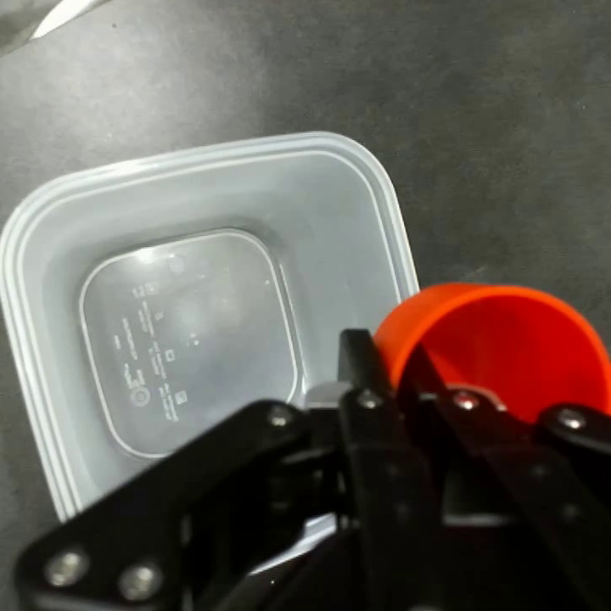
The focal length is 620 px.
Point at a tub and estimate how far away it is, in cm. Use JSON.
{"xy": [346, 213], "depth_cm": 29.7}
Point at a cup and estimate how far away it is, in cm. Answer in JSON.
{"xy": [512, 344], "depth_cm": 18.4}
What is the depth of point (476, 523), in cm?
9.6
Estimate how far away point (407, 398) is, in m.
0.148
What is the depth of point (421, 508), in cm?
8.8
